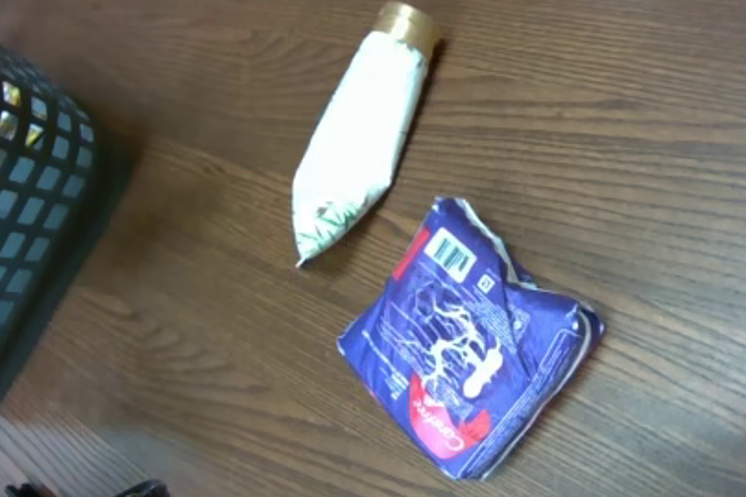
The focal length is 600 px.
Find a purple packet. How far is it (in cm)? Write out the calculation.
Pixel: (468, 346)
Edges: (388, 279), (539, 409)
Apparent span = √((539 - 388)² + (409 - 279)²) = 199 px
Physical span ≈ 12.2 cm
Distance from the camera = focal length × physical span / apparent span = 600 × 12.2 / 199 = 36.8 cm
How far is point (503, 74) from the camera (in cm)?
43.5
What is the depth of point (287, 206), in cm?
50.2
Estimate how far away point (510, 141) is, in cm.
42.3
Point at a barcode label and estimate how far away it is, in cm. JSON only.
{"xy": [447, 250], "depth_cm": 36.0}
